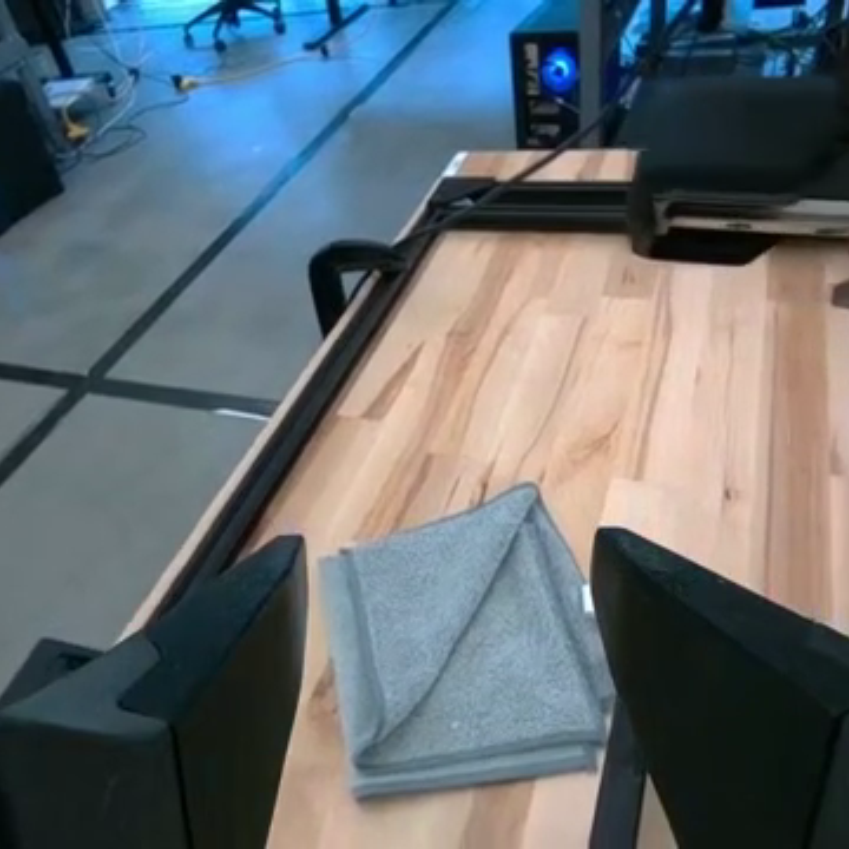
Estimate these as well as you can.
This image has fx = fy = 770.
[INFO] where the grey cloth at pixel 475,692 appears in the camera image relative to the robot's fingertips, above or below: Below.
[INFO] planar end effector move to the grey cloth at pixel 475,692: 0.04 metres right, 0.21 metres down.
